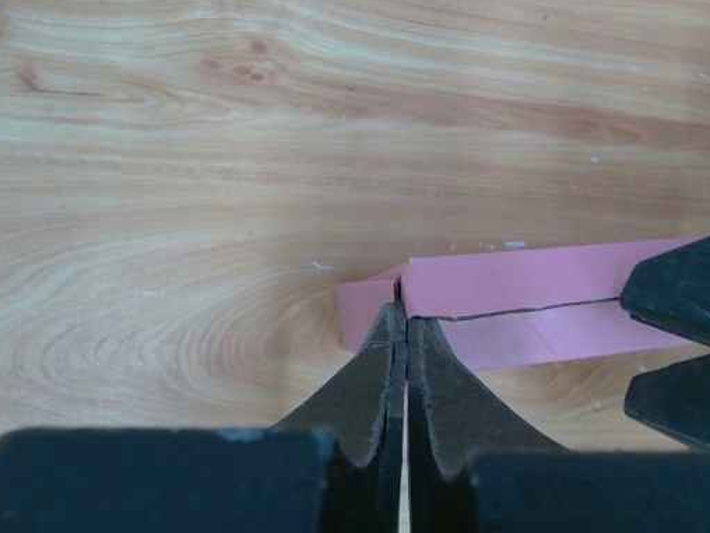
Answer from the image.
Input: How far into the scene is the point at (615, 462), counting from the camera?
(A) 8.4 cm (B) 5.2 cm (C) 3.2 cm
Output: C
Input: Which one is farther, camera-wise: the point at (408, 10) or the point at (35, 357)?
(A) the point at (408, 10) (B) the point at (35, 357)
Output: A
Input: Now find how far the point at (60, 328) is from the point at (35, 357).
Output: 1.2 cm
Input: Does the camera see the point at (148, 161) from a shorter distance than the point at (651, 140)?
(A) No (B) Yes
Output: B
